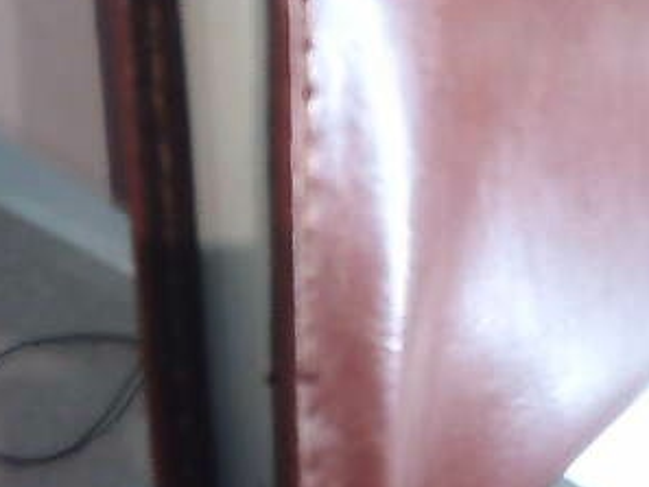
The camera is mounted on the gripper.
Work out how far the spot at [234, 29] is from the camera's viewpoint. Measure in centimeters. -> 8.6 cm
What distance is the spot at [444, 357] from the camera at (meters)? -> 0.111 m
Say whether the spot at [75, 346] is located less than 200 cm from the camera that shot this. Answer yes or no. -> yes
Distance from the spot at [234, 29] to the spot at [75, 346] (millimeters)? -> 921 mm
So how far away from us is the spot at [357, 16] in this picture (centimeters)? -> 9.1 cm
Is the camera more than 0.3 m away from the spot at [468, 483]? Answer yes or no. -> no
